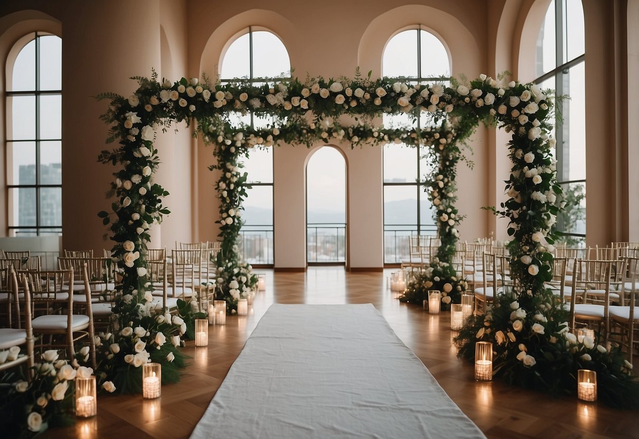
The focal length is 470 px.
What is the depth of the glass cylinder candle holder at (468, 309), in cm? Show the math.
Edge pixels: (464, 293), (465, 321)
Real size ≈ 33.9 cm
Apparent size = √((465 - 464)² + (321 - 293)²) = 28 px
Distance from the camera = focal length × real size / apparent size = 470 × 33.9 / 28 = 569.0 cm
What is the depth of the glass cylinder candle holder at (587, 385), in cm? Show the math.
Edge pixels: (587, 369), (587, 401)
Real size ≈ 22.0 cm
Apparent size = 401 - 369 = 32 px
Distance from the camera = focal length × real size / apparent size = 470 × 22.0 / 32 = 323.1 cm
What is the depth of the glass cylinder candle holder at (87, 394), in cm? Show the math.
Edge pixels: (85, 377), (85, 418)
Real size ≈ 25.7 cm
Apparent size = 418 - 377 = 41 px
Distance from the camera = focal length × real size / apparent size = 470 × 25.7 / 41 = 294.6 cm
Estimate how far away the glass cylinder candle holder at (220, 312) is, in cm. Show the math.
Edge pixels: (219, 300), (219, 324)
Real size ≈ 29.7 cm
Apparent size = 324 - 300 = 24 px
Distance from the camera = focal length × real size / apparent size = 470 × 29.7 / 24 = 581.6 cm
